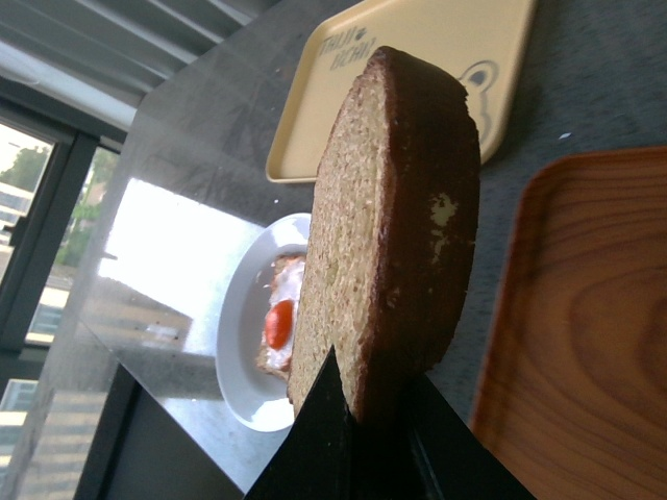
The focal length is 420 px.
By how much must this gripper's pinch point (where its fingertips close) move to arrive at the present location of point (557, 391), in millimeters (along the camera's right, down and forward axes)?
(112, 51, 121)

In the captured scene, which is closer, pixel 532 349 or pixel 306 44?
pixel 532 349

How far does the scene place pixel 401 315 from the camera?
0.07 m

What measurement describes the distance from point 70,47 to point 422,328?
4.336ft

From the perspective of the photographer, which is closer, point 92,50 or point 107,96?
point 92,50

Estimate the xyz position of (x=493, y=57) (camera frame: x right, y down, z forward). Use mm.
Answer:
(124, -153, 320)

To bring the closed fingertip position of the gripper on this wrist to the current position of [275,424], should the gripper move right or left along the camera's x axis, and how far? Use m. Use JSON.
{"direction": "left", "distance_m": 0.053}

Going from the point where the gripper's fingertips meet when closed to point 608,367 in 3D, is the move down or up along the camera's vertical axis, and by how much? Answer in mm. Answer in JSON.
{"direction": "down", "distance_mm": 34}

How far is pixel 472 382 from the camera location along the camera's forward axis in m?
0.26

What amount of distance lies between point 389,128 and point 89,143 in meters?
1.71

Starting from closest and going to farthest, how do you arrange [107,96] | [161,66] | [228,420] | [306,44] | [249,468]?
[249,468]
[228,420]
[306,44]
[161,66]
[107,96]

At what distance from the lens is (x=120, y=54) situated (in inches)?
40.68

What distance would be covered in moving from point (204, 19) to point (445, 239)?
0.91 meters

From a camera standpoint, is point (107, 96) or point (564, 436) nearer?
point (564, 436)

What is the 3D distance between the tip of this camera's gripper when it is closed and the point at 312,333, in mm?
30

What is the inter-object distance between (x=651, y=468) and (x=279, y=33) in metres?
0.68

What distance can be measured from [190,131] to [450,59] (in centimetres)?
60.3

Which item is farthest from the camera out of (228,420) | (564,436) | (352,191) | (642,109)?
(228,420)

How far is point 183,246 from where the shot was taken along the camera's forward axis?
26.27 inches

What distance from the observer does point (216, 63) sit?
2.709 feet

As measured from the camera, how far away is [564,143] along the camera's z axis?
260 mm

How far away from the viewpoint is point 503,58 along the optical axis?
0.31 meters

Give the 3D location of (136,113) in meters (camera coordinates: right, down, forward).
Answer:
(-0.598, -0.429, 1.247)

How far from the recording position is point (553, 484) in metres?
0.21

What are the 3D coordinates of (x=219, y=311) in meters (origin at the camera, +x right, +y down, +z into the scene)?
(-0.143, 0.072, 0.519)

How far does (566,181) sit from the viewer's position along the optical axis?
9.84 inches
